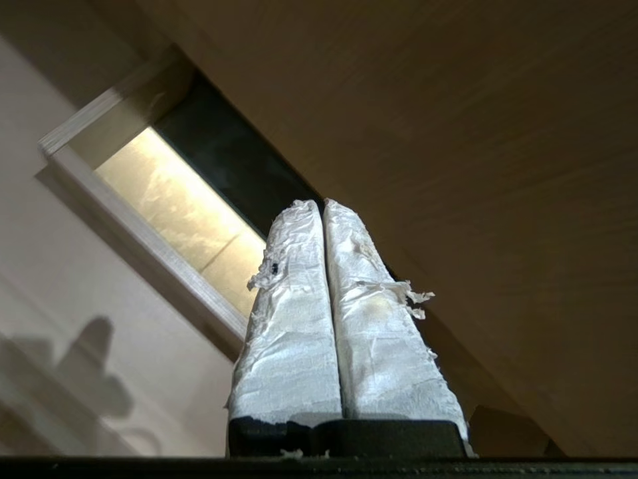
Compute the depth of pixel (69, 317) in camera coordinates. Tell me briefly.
About 47 centimeters from the camera.
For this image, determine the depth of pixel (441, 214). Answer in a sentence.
I'd say 34 centimeters.
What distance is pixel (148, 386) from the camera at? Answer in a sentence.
I'd say 50 centimeters.
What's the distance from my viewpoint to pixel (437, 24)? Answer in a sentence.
Its depth is about 23 centimeters.
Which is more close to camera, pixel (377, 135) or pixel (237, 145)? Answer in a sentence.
Pixel (377, 135) is closest.
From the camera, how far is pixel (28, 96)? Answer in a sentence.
The depth is 50 centimeters.
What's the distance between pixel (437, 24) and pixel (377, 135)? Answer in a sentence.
It comes to 10 centimeters.
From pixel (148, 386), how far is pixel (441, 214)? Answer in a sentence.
The distance is about 39 centimeters.
